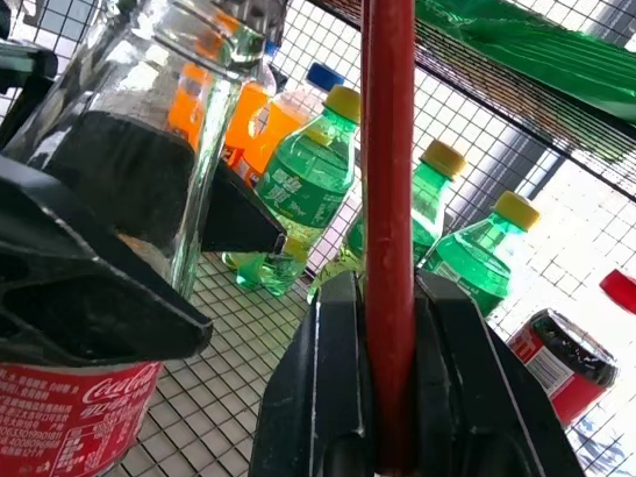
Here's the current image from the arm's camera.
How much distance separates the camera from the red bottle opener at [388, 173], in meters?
Depth: 0.064 m.
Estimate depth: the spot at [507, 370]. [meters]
Maybe 0.064 m.
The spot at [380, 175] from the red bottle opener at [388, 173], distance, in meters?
I'd say 0.001 m.
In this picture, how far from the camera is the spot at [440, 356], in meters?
0.067 m, roughly.
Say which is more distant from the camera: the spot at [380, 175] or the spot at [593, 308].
The spot at [593, 308].
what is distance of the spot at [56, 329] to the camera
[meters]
Its depth is about 0.076 m.
